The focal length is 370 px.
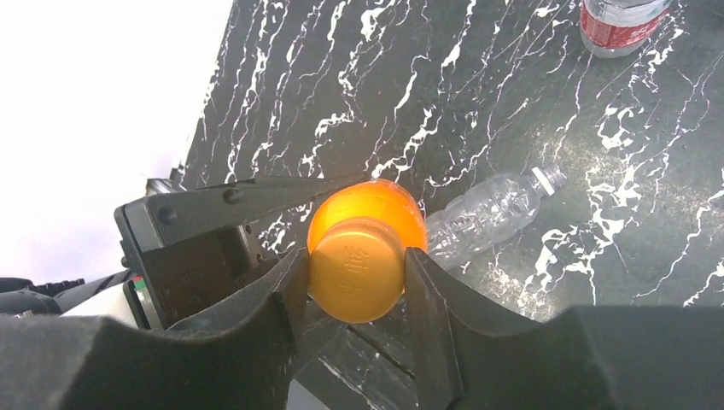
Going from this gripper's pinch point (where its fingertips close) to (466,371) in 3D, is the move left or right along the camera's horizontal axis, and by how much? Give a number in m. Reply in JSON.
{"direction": "right", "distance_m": 0.021}

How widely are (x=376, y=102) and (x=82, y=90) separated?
0.43m

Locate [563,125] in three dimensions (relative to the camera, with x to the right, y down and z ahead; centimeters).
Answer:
(20.7, -8.6, 37.8)

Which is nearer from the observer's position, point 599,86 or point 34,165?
point 599,86

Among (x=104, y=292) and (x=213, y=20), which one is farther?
(x=213, y=20)

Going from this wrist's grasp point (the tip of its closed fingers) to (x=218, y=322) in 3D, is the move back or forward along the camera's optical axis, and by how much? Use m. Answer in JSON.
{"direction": "back", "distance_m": 0.074}

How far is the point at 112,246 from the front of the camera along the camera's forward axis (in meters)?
0.70

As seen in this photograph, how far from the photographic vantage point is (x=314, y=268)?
146mm

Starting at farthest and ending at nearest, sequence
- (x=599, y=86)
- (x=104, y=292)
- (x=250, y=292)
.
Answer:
(x=599, y=86) > (x=104, y=292) > (x=250, y=292)

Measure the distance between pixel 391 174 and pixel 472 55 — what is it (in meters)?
0.17

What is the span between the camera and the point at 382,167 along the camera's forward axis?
1.560 ft

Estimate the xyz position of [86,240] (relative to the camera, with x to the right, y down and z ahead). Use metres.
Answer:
(-0.492, 0.056, 0.653)

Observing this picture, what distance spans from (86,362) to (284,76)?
0.56 meters

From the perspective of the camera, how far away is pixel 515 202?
35.6cm

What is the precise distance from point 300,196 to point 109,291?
0.315 ft

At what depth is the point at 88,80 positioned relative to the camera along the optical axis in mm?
535

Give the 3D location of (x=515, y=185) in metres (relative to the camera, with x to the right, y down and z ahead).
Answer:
(0.147, -0.022, 0.357)

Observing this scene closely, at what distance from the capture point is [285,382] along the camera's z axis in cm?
10.4

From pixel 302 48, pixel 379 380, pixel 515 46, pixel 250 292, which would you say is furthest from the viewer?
pixel 302 48

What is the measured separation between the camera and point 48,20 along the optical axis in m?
0.47

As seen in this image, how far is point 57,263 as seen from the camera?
2.068 ft

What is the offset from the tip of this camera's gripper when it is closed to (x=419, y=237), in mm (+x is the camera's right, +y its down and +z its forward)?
(30, -5, 36)

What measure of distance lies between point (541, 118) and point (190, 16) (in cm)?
56.7

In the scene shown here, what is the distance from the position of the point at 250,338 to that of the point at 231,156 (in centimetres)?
57.3

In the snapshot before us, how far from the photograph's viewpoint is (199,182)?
0.64 meters

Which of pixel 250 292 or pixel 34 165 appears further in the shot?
pixel 34 165

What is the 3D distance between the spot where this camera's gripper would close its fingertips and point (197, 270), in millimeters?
86
